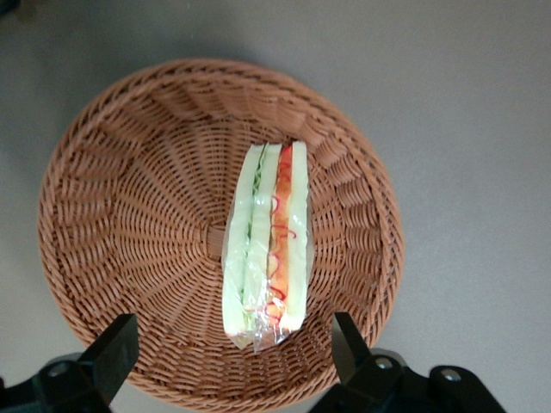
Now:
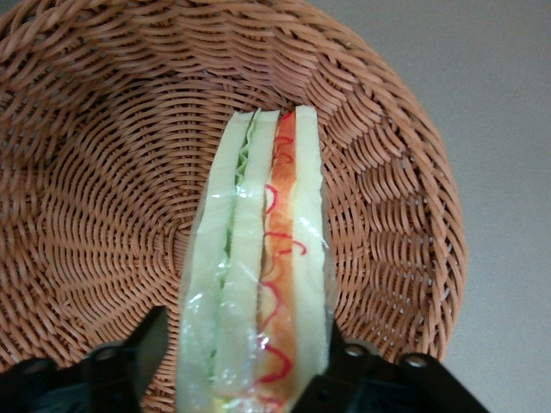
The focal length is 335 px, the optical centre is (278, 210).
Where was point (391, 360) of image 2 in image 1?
[356, 317]
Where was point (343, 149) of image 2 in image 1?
[326, 169]
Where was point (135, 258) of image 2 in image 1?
[179, 245]
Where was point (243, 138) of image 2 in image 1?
[257, 164]
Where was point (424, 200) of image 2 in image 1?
[375, 207]
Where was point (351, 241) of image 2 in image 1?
[332, 234]
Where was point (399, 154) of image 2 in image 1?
[359, 176]
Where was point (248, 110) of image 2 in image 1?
[260, 143]
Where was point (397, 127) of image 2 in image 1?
[355, 159]
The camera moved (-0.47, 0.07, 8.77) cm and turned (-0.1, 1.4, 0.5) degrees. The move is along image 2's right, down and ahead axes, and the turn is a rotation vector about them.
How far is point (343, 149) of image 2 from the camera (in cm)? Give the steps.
Match in image 1: (326, 169)
Lens distortion: small
Corrected for the turn = (326, 169) rotated by (0.1, -1.4, -0.5) degrees = (317, 168)
Shift in x = 317 - 343 = -26 px
Pixels from centre = 317 - 278 = 39 px
Depth = (focal length * move right - pixels from centre * move ahead) / shift = (335 * (-0.47) - 39 * 8.77) / (-26) = (-157.45 - 342.03) / (-26) = -499.48 / (-26) = 19.2 cm
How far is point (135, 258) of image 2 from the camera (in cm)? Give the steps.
Match in image 1: (179, 245)
Lens distortion: small
Corrected for the turn = (179, 245) rotated by (0.1, -1.4, -0.5) degrees = (170, 246)
Shift in x = 170 - 135 = 35 px
Pixels from centre = 170 - 278 = -108 px
Depth = (focal length * move right - pixels from centre * move ahead) / shift = (335 * (-0.47) - (-108) * 8.77) / 35 = (-157.45 - (-947.16)) / 35 = 789.71 / 35 = 22.6 cm
